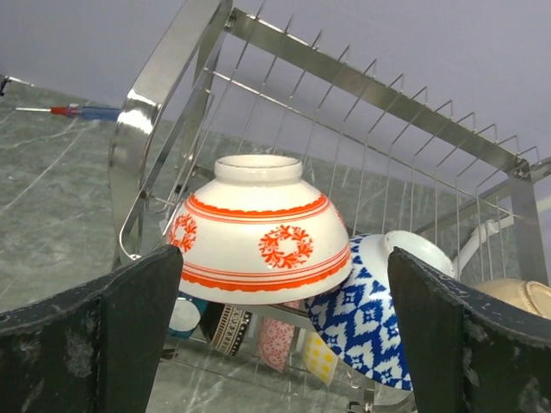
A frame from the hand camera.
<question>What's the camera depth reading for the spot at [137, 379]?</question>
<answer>The range from the camera to the spot at [137, 379] is 11.1 centimetres.</answer>
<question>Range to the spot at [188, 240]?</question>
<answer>The image puts the spot at [188, 240] at a depth of 19.1 centimetres.</answer>
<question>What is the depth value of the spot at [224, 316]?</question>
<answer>The spot at [224, 316] has a depth from the camera of 45.9 centimetres.</answer>
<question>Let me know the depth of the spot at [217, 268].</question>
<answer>The spot at [217, 268] lies at roughly 18.1 centimetres from the camera.</answer>
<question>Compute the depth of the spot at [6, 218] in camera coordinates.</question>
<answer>Relative to the camera, the spot at [6, 218] sits at a depth of 54.4 centimetres.</answer>
